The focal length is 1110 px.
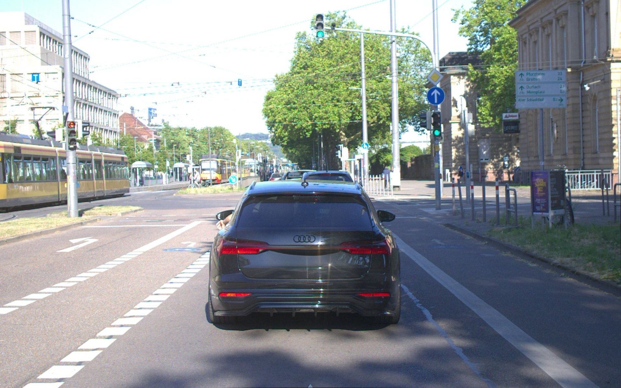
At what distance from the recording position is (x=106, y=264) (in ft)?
57.3

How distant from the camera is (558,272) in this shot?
52.6 ft

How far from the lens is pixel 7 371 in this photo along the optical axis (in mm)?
8458

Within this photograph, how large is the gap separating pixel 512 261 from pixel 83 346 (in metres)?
9.76

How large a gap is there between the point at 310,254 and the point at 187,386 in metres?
2.48

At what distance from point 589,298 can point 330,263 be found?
4420mm

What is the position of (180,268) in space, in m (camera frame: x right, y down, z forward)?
(-1.98, 1.20, 17.11)

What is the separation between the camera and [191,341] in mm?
9802

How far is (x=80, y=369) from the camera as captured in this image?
852 cm

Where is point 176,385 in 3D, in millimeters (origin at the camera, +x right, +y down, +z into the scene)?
(-924, 1367, 7783)

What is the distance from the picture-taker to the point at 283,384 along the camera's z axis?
7828mm

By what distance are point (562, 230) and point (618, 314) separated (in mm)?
9971

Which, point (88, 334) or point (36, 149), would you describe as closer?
point (88, 334)

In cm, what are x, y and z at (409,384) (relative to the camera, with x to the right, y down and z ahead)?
(72, 138, 795)

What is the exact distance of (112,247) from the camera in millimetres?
21294

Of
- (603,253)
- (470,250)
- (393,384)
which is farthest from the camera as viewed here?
(470,250)

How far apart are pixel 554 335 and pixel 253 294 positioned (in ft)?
9.18

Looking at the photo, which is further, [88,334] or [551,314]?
[551,314]

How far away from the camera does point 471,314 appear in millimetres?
11606

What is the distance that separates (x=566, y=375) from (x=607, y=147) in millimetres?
47031

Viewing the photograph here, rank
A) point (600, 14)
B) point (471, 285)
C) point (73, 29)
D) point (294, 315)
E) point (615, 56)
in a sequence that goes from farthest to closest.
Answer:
1. point (600, 14)
2. point (615, 56)
3. point (73, 29)
4. point (471, 285)
5. point (294, 315)

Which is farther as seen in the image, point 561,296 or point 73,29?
point 73,29

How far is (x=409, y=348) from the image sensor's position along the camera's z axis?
31.4 ft
